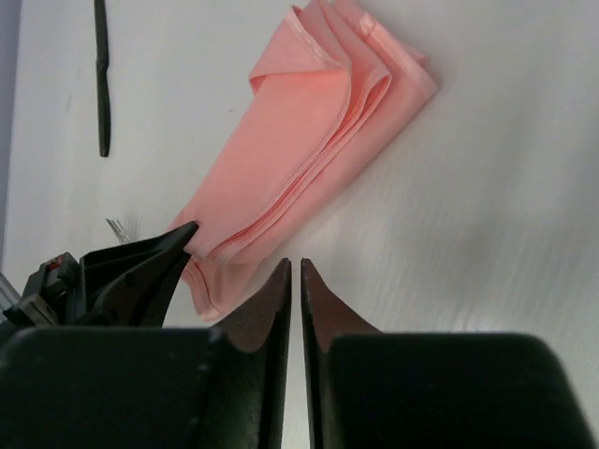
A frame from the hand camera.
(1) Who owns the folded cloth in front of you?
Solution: The photo can't show that.
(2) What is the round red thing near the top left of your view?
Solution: The thing near the top left isn't round or red; it's long, thin and black.
(3) Compare the point at [393, 254] with the point at [504, 318]: which one is closer to the camera?
Solution: the point at [504, 318]
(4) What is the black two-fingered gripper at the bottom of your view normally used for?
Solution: It's used for grasping and holding objects.
(5) At what distance from the camera does the point at [199, 159] appear?
Solution: approximately 31.8 centimeters
(6) Which one is closer up, the point at [331, 253] or the point at [10, 100]?
Solution: the point at [331, 253]
(7) Tell me the distance from the camera to the point near [101, 74].
Solution: approximately 40.5 centimeters
